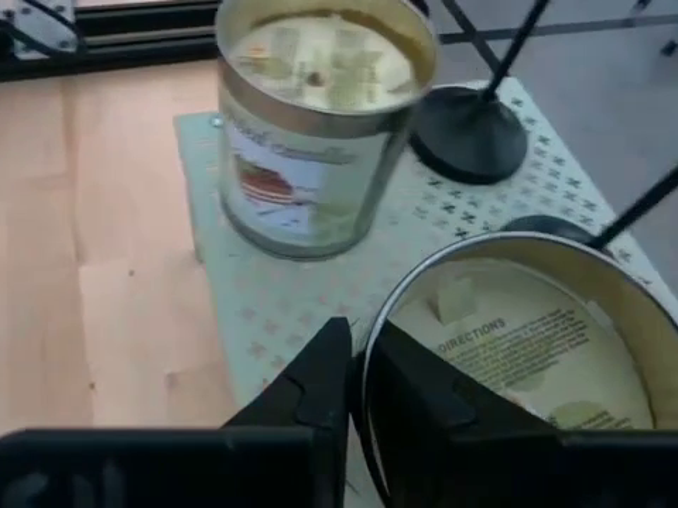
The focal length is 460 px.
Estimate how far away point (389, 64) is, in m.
0.146
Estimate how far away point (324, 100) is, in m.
0.132
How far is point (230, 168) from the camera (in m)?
0.174
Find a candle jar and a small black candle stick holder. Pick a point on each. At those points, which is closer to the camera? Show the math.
Candle jar: at (366, 48), depth: about 14.9 cm
Small black candle stick holder: at (469, 136), depth: about 24.3 cm
Compare the depths: 14.9 < 24.3
Closer to the camera: candle jar
